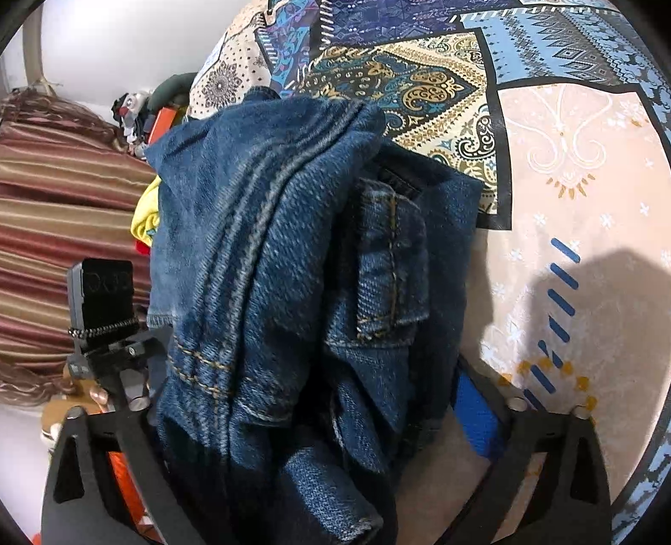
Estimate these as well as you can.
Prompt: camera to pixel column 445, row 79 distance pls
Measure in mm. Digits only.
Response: 113

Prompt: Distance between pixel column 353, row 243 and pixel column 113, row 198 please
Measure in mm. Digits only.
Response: 2062

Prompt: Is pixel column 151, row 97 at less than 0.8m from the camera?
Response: No

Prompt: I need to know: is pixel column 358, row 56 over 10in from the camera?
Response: No

